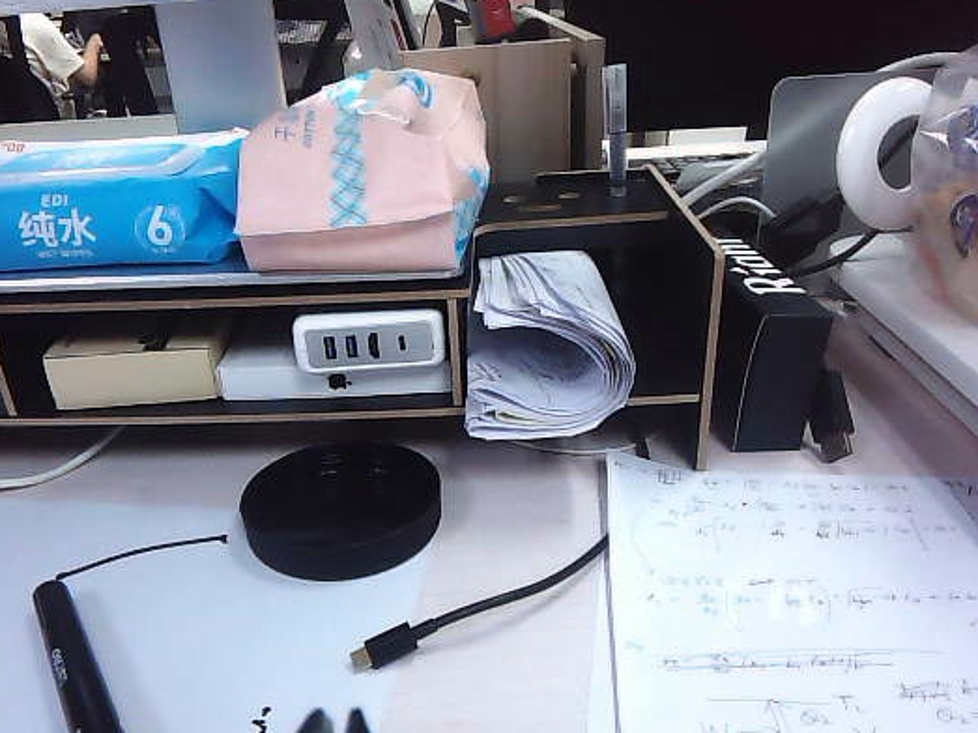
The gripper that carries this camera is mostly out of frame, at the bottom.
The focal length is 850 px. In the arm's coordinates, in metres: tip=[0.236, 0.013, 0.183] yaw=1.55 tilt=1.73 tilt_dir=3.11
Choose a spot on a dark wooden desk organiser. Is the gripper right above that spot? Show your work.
Dark wooden desk organiser: pixel (694, 301)
Spot straight below the gripper: below the picture
Offset right in the picture ~ 0.140 m
Offset up in the picture ~ 0.355 m
Picture right, in the arm's axes = (cos(yaw), sin(yaw)) = (cos(1.55), sin(1.55)) = (0.021, 1.000)
Picture up, in the arm's axes = (-sin(yaw), cos(yaw)) = (-1.000, 0.021)
Move = offset right * picture right + offset up * picture up = 0.140 * (0.021, 1.000) + 0.355 * (-1.000, 0.021) = (-0.352, 0.147) m
Target = tip + move = (0.236, 0.013) + (-0.352, 0.147) = (-0.116, 0.160) m
Distance to move = sqrt((-0.352)**2 + 0.147**2) = 0.381 m
Lined up (within 0.02 m)? 0.381 >= 0.02, so no
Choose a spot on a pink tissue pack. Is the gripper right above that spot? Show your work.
Pink tissue pack: pixel (367, 169)
Spot straight below the gripper: below the picture
Offset right in the picture ~ -0.023 m
Offset up in the picture ~ 0.340 m
Picture right, in the arm's axes = (cos(yaw), sin(yaw)) = (cos(1.55), sin(1.55)) = (0.021, 1.000)
Picture up, in the arm's axes = (-sin(yaw), cos(yaw)) = (-1.000, 0.021)
Move = offset right * picture right + offset up * picture up = -0.023 * (0.021, 1.000) + 0.340 * (-1.000, 0.021) = (-0.340, -0.016) m
Target = tip + move = (0.236, 0.013) + (-0.340, -0.016) = (-0.104, -0.003) m
Distance to move = sqrt((-0.340)**2 + (-0.016)**2) = 0.340 m
Lined up (within 0.02 m)? 0.340 >= 0.02, so no
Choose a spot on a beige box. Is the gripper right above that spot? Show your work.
Beige box: pixel (131, 365)
Spot straight below the gripper: below the picture
Offset right in the picture ~ -0.158 m
Offset up in the picture ~ 0.347 m
Picture right, in the arm's axes = (cos(yaw), sin(yaw)) = (cos(1.55), sin(1.55)) = (0.021, 1.000)
Picture up, in the arm's axes = (-sin(yaw), cos(yaw)) = (-1.000, 0.021)
Move = offset right * picture right + offset up * picture up = -0.158 * (0.021, 1.000) + 0.347 * (-1.000, 0.021) = (-0.350, -0.151) m
Target = tip + move = (0.236, 0.013) + (-0.350, -0.151) = (-0.114, -0.138) m
Distance to move = sqrt((-0.350)**2 + (-0.151)**2) = 0.381 m
Lined up (within 0.02 m)? 0.381 >= 0.02, so no
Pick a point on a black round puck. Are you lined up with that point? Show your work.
Black round puck: pixel (337, 507)
Spot straight below the gripper: below the picture
Offset right in the picture ~ -0.049 m
Offset up in the picture ~ 0.291 m
Picture right, in the arm's axes = (cos(yaw), sin(yaw)) = (cos(1.55), sin(1.55)) = (0.021, 1.000)
Picture up, in the arm's axes = (-sin(yaw), cos(yaw)) = (-1.000, 0.021)
Move = offset right * picture right + offset up * picture up = -0.049 * (0.021, 1.000) + 0.291 * (-1.000, 0.021) = (-0.292, -0.043) m
Target = tip + move = (0.236, 0.013) + (-0.292, -0.043) = (-0.056, -0.030) m
Distance to move = sqrt((-0.292)**2 + (-0.043)**2) = 0.295 m
Lined up (within 0.02 m)? 0.295 >= 0.02, so no
